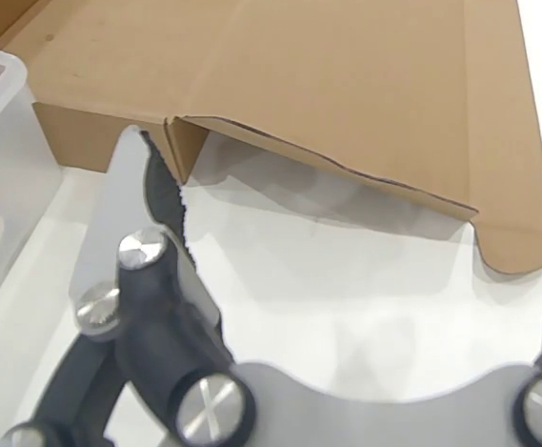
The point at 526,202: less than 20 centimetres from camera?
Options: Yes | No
No
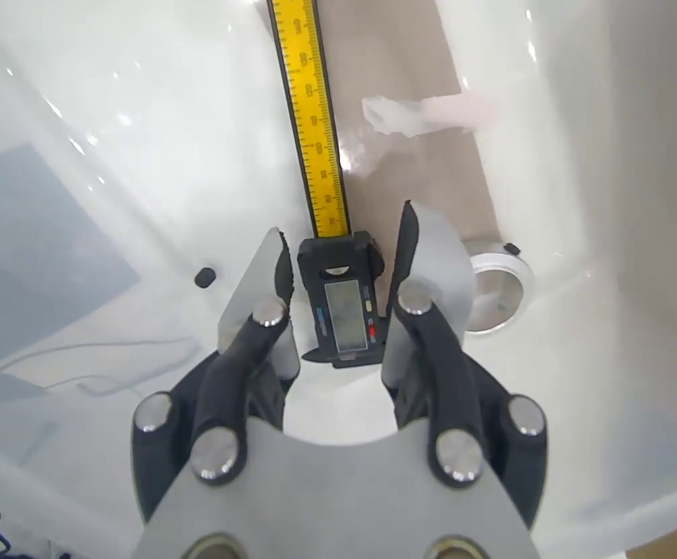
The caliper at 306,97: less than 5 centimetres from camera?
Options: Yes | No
No
